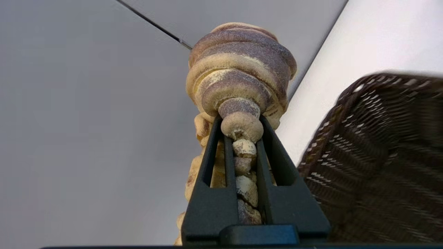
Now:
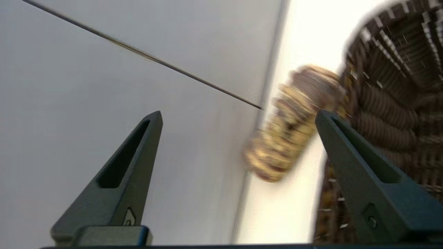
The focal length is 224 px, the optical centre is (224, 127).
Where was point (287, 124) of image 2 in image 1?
moved
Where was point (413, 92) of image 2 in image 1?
[388, 137]
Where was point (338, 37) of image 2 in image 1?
[356, 67]
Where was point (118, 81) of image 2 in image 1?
[162, 65]
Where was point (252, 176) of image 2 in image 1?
hidden
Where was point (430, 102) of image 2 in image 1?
[399, 149]
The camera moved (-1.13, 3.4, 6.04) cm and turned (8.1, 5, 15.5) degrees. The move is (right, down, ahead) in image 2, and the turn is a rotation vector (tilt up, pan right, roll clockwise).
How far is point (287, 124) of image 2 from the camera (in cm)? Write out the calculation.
In image 1: it moved, so can't triangulate
Depth by eye: about 29.7 cm
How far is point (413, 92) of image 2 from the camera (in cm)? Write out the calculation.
In image 1: (388, 137)
Lens distortion: small
Without the rotation = (388, 137) rotated by (-8.1, -5, -15.5) degrees = (361, 128)
Disparity in x = 361 - 413 = -52 px
Pixels from centre = 361 - 224 = 137 px
Depth = (focal length * move right - pixels from centre * move ahead) / disparity = (224 * (-1.13) - 137 * 6.04) / (-52) = (-253.12 - 827.48) / (-52) = -1080.6 / (-52) = 20.8 cm
